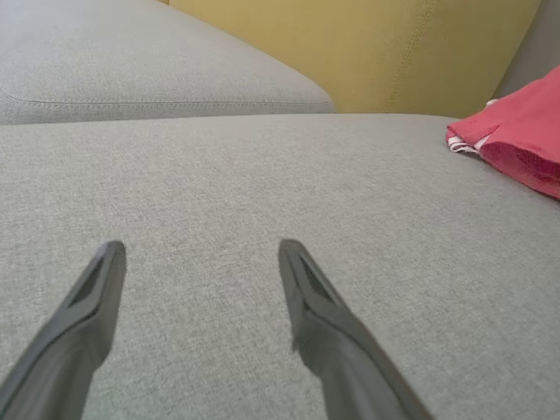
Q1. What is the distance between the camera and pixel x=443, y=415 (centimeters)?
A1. The depth is 14.5 centimeters.

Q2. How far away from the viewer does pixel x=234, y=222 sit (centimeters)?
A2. It's roughly 20.3 centimeters from the lens.

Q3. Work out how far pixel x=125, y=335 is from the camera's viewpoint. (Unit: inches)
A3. Maybe 5.1 inches.

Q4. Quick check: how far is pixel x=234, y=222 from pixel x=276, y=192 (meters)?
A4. Just about 0.046 meters.

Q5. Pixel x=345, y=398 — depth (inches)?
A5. Roughly 2.8 inches from the viewpoint.

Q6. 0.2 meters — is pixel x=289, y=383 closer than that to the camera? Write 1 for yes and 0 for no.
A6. 1

